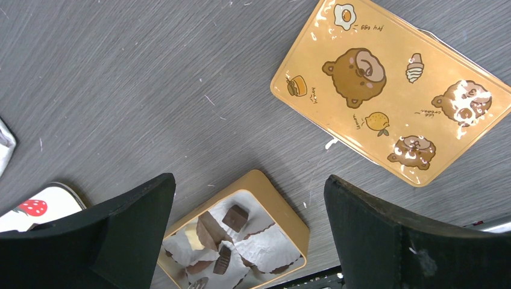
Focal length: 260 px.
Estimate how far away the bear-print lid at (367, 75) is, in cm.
24.0
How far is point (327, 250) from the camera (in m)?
0.33
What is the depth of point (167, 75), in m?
0.31
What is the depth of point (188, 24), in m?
0.28
